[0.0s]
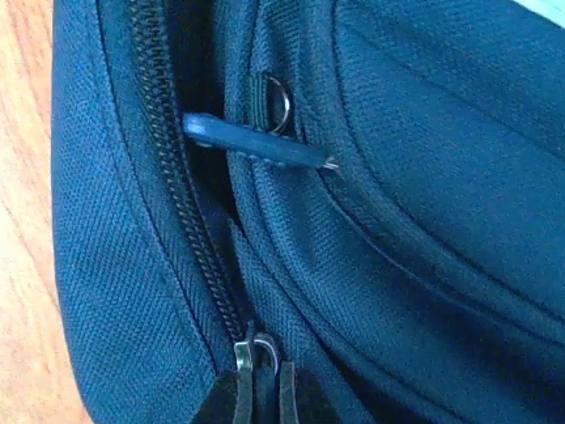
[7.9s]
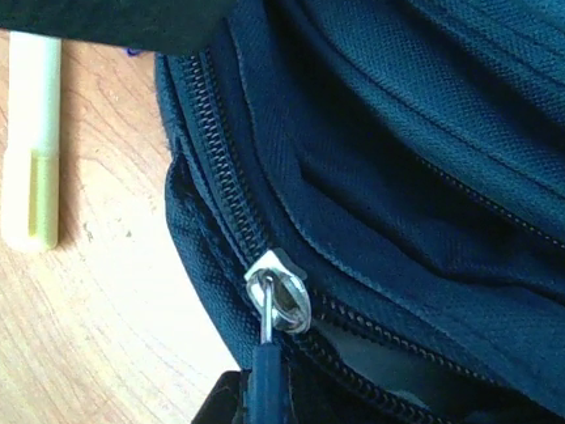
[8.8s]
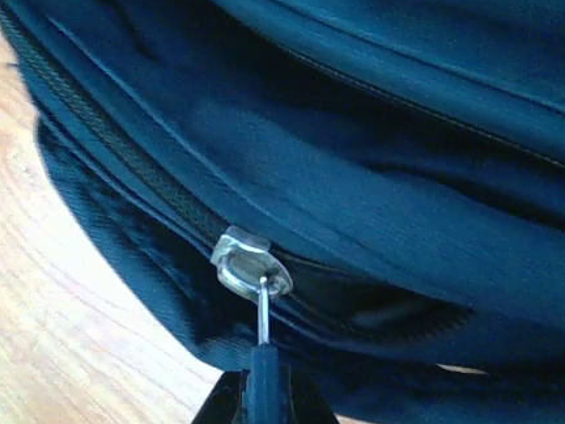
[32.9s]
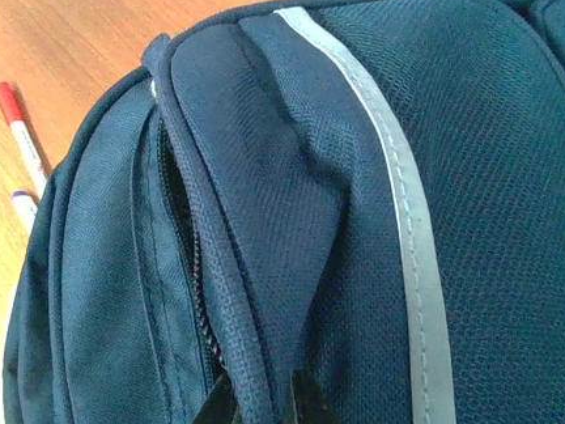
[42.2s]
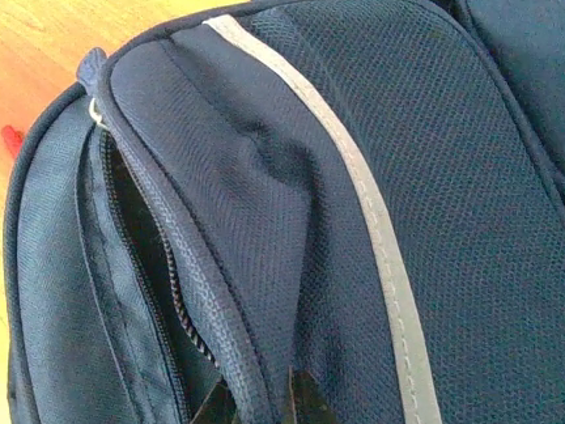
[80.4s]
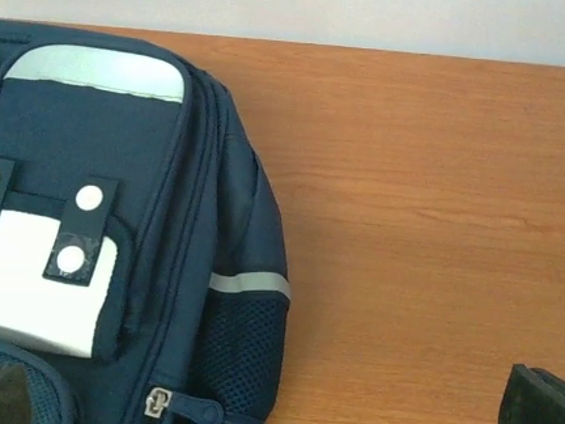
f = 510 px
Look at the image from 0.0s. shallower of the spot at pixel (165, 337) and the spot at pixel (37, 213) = The spot at pixel (165, 337).
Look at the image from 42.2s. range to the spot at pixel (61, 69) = 452 mm.
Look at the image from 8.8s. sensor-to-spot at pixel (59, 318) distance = 204 mm.
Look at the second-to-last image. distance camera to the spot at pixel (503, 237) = 178 mm.
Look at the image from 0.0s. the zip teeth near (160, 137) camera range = 91 mm.
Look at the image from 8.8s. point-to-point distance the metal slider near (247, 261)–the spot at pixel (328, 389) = 48 mm.
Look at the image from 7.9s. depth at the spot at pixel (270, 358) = 80 mm.
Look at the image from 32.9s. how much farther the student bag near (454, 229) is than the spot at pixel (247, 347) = 69 mm.
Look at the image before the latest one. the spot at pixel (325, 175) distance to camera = 135 mm.
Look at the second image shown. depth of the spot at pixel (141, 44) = 84 mm.
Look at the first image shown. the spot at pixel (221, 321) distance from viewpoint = 97 mm.
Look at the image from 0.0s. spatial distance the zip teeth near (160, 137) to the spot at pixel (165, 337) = 38 mm.
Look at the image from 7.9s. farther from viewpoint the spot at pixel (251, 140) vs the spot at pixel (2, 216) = The spot at pixel (2, 216).
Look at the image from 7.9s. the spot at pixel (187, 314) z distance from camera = 209 mm.
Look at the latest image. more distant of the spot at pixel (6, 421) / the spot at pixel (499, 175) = The spot at pixel (499, 175).
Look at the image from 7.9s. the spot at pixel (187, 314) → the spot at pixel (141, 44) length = 144 mm.
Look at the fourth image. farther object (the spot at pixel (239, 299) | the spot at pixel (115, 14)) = The spot at pixel (115, 14).
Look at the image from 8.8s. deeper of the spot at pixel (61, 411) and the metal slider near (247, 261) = The spot at pixel (61, 411).
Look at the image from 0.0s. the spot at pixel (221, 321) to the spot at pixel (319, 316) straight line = 22 mm.
